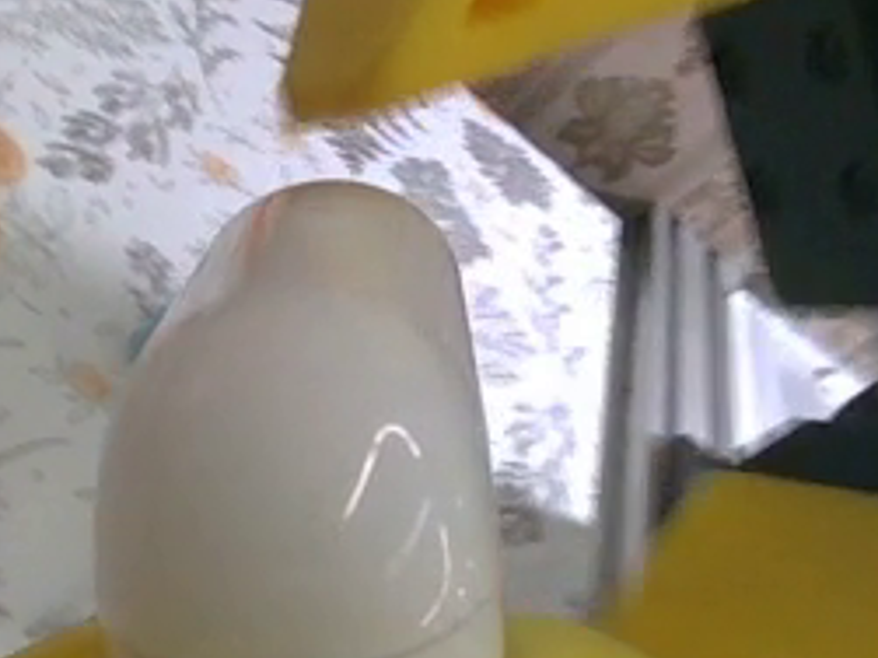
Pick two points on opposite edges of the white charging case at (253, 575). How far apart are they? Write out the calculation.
Physical size ≈ 2.1 cm
Endpoints: (94, 594), (497, 547)
Size in pixels = sqrt((497 - 94)^2 + (594 - 547)^2) = 406 px
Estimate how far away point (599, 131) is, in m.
0.774
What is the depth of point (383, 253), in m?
0.088
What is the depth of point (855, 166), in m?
0.157
